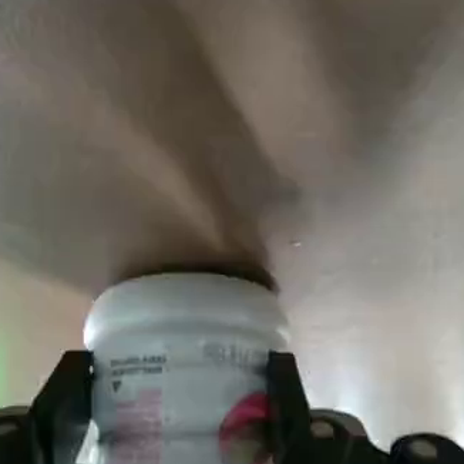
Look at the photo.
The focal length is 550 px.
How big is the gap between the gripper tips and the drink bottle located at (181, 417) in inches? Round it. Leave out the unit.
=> 1
